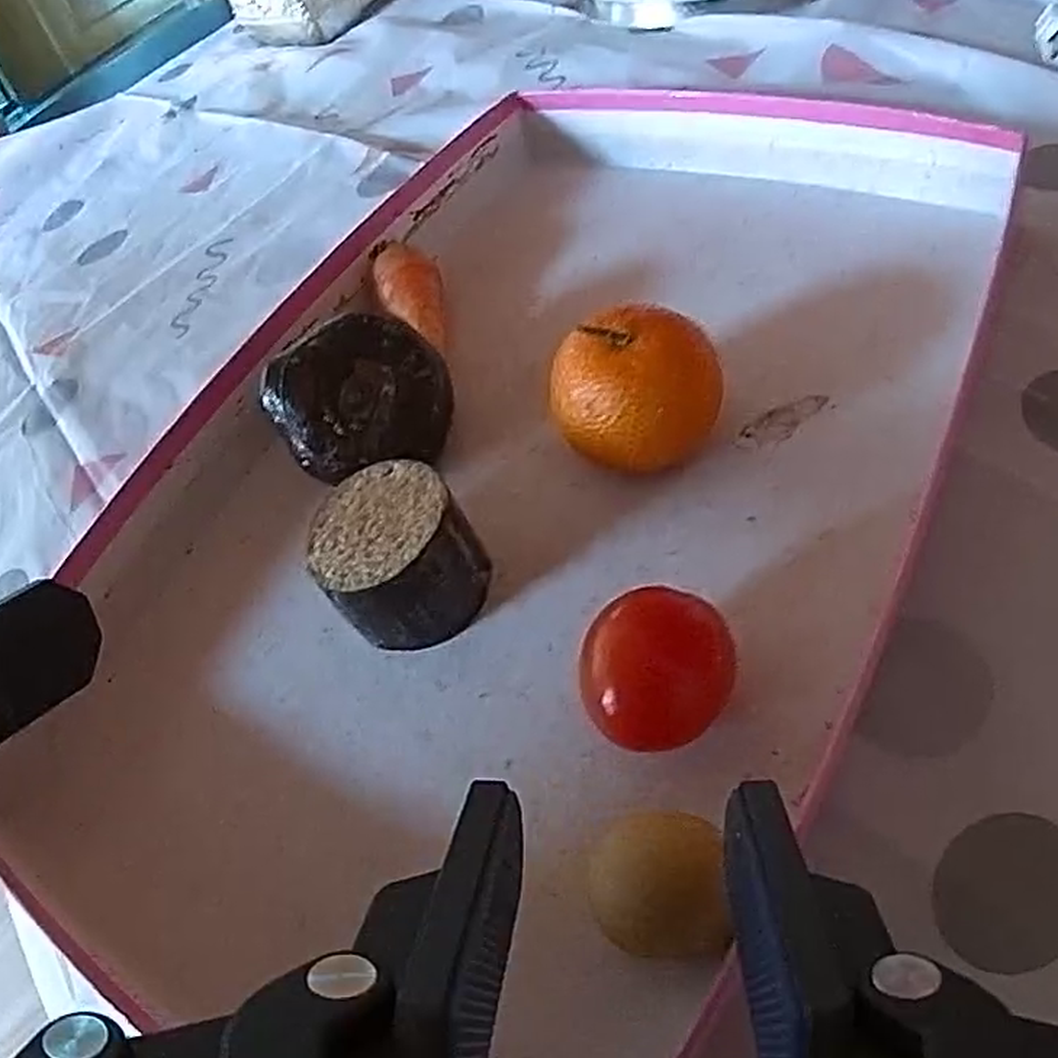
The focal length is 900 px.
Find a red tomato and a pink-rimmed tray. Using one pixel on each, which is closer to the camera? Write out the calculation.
Red tomato: at (659, 653), depth ≈ 15.5 cm
Pink-rimmed tray: at (201, 823), depth ≈ 18.1 cm
Depths: 15.5 < 18.1
Closer to the camera: red tomato
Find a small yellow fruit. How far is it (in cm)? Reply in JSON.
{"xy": [652, 870], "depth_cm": 13.7}
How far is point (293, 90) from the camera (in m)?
0.453
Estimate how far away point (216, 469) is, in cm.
23.4
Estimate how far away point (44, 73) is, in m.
3.010
